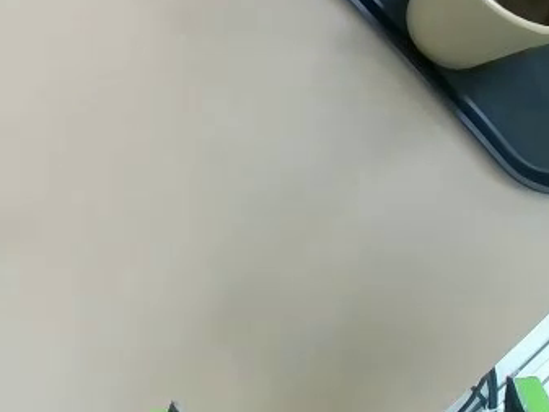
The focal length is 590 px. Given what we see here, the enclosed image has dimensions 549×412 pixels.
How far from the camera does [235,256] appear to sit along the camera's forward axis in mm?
372

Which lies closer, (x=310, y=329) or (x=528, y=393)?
(x=528, y=393)

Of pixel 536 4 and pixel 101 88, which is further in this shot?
pixel 101 88

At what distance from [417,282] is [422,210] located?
4.6 centimetres

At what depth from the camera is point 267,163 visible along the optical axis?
1.202 ft

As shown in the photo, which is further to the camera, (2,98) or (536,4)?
(2,98)

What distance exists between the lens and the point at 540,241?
0.360m

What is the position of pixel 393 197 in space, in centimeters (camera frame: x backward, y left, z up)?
(-36.4, -7.4, 0.5)

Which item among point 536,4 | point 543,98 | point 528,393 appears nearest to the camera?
point 528,393

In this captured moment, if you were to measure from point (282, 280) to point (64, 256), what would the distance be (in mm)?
147

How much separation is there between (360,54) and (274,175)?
0.304 ft

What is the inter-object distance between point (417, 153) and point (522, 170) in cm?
6.8

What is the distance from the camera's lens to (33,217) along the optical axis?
378 millimetres

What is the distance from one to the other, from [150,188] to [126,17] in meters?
0.112

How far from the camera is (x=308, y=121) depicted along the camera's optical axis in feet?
1.191

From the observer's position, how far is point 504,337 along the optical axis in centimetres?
36.5

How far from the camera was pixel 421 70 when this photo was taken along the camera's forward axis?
0.351 meters

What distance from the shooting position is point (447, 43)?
0.959 ft

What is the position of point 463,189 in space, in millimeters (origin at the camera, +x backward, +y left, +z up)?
(-361, -119, 10)

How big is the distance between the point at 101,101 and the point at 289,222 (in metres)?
0.144

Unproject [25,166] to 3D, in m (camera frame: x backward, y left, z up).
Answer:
(-0.376, 0.169, 0.025)

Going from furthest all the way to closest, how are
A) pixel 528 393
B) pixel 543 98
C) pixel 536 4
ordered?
1. pixel 543 98
2. pixel 536 4
3. pixel 528 393

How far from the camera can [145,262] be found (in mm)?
376
